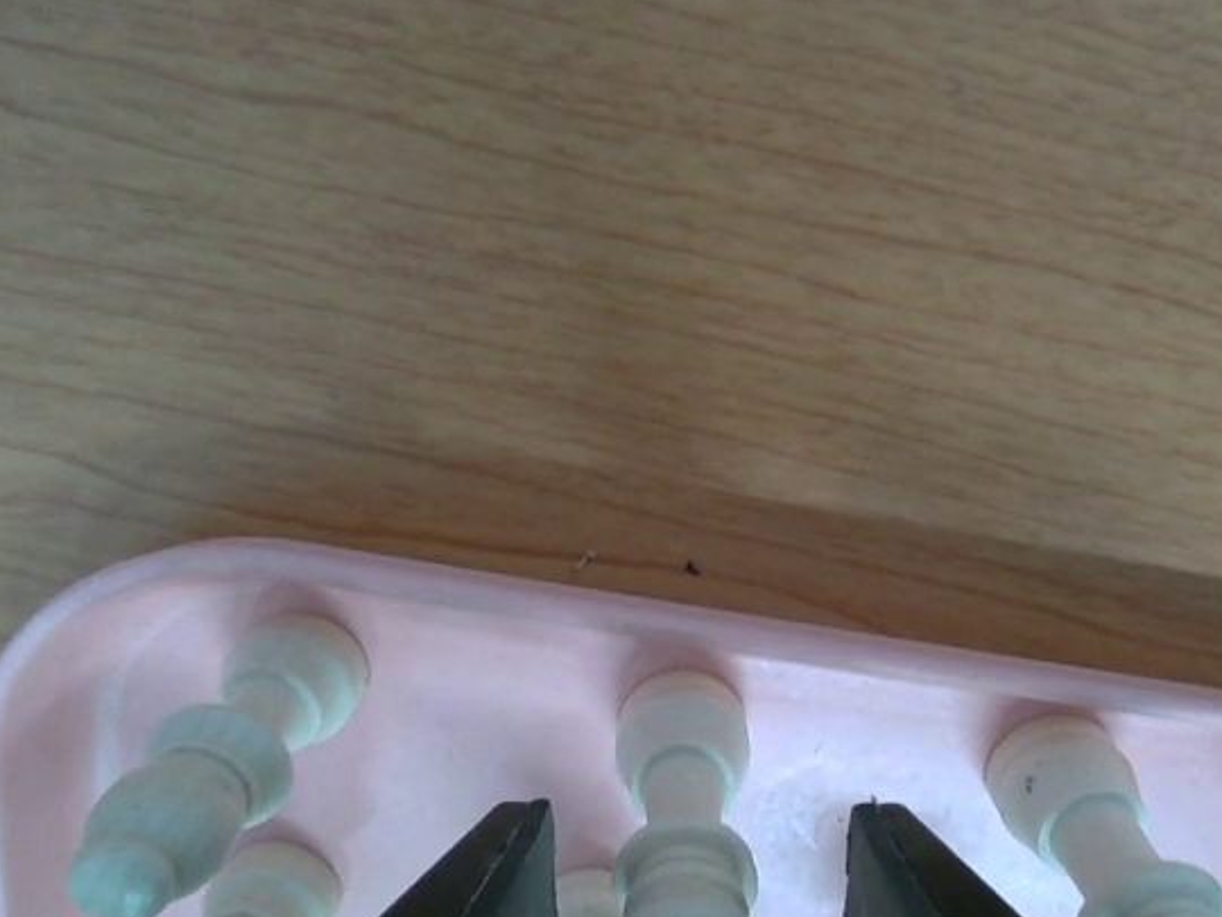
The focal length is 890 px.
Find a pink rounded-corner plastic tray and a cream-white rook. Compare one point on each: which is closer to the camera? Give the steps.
Pink rounded-corner plastic tray: pixel (503, 680), depth: about 11.6 cm
Cream-white rook: pixel (159, 832), depth: about 7.7 cm
Comparison: 7.7 < 11.6
Closer: cream-white rook
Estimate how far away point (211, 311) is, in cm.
10.1
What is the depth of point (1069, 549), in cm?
11.4
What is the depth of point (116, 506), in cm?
10.9
